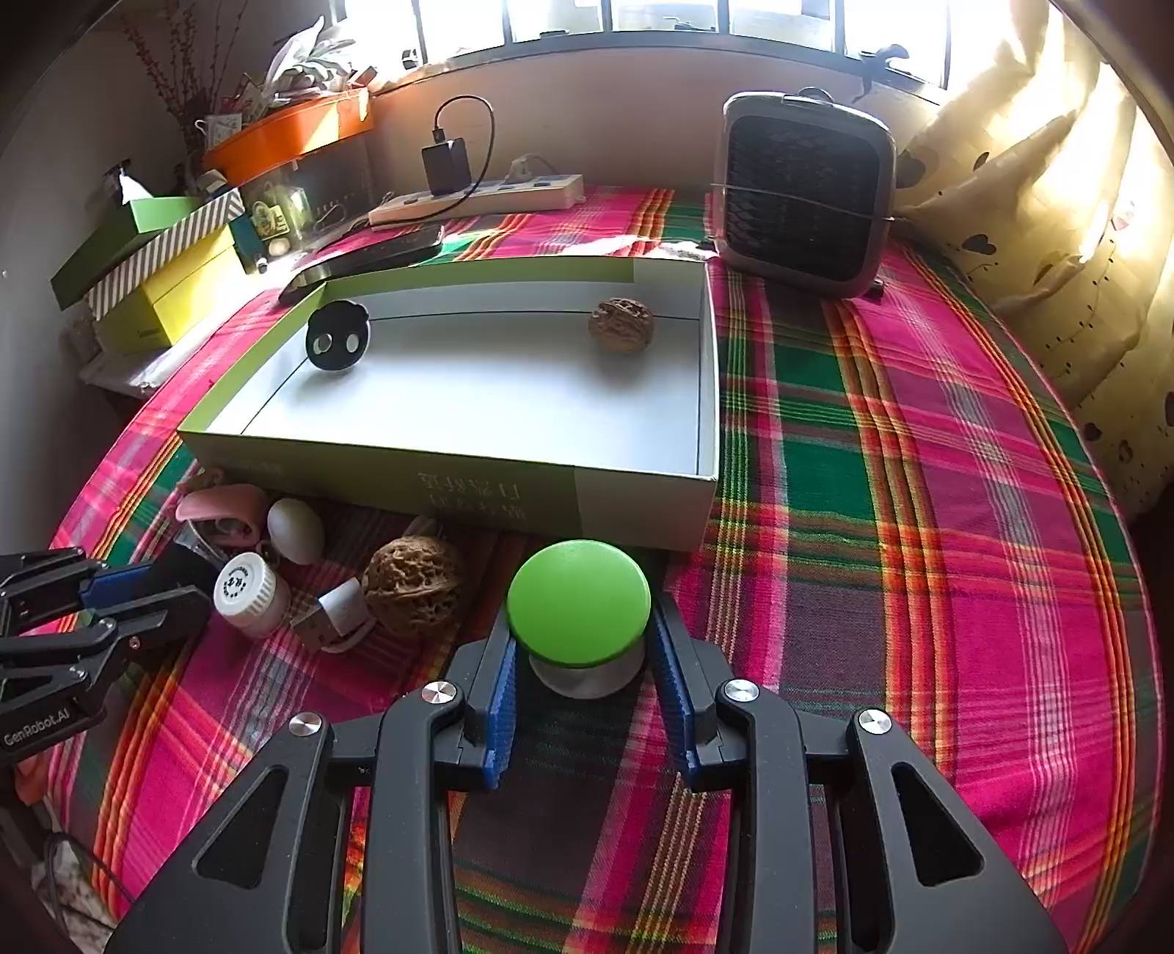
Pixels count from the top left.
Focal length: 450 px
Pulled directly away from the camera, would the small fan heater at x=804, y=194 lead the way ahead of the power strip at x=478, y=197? No
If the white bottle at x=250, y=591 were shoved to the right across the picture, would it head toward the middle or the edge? The middle
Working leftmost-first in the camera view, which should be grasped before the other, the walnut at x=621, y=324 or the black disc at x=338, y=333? The black disc
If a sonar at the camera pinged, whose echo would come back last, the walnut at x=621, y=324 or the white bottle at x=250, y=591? The walnut
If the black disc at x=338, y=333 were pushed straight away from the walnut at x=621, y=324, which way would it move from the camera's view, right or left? Left
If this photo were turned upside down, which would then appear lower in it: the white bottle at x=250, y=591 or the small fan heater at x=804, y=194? The small fan heater
